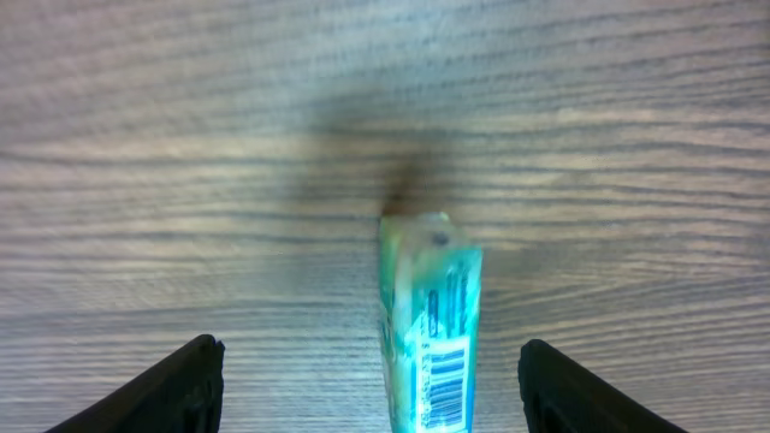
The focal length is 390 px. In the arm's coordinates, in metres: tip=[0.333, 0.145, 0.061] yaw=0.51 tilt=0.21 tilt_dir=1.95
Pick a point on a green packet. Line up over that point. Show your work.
Green packet: at (428, 256)
Where the gripper would land: (377, 262)
Offset right in the picture ≈ 0.013 m
Offset up in the picture ≈ 0.020 m
Picture right, in the arm's axes = (cos(yaw), sin(yaw)) = (cos(0.51), sin(0.51)) = (0.873, 0.488)
Picture up, in the arm's axes = (-sin(yaw), cos(yaw)) = (-0.488, 0.873)
Move = offset right × picture right + offset up × picture up = 0.013 × (0.873, 0.488) + 0.020 × (-0.488, 0.873) = (0.002, 0.024) m
New position = tip + move = (0.333, 0.145) + (0.002, 0.024) = (0.335, 0.169) m
Distance to move = √(0.002² + 0.024²) = 0.024 m
Lined up before the move (within 0.02 m)? 0.024 ≥ 0.02, so no
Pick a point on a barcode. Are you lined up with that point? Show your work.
Barcode: at (445, 359)
Where the gripper would land: (377, 262)
Offset right in the picture ≈ 0.019 m
Offset up in the picture ≈ -0.009 m
Picture right, in the arm's axes = (cos(yaw), sin(yaw)) = (cos(0.51), sin(0.51)) = (0.873, 0.488)
Picture up, in the arm's axes = (-sin(yaw), cos(yaw)) = (-0.488, 0.873)
Move = offset right × picture right + offset up × picture up = 0.019 × (0.873, 0.488) + (-0.009) × (-0.488, 0.873) = (0.021, 0.001) m
New position = tip + move = (0.333, 0.145) + (0.021, 0.001) = (0.354, 0.146) m
Distance to move = √(0.021² + 0.001²) = 0.021 m
Lined up (within 0.02 m)? 0.021 ≥ 0.02, so no
